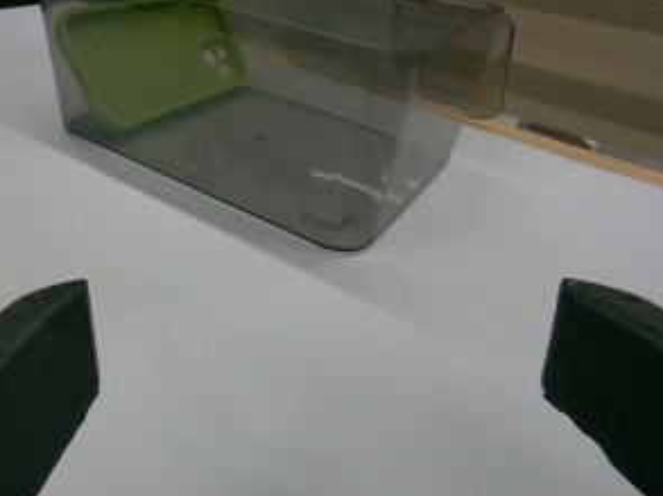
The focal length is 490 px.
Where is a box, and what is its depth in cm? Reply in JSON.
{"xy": [286, 100], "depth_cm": 21.5}
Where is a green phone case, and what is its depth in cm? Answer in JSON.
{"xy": [150, 48], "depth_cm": 24.4}
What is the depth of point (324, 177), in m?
0.225
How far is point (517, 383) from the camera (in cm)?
19.1
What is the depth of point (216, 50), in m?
0.222
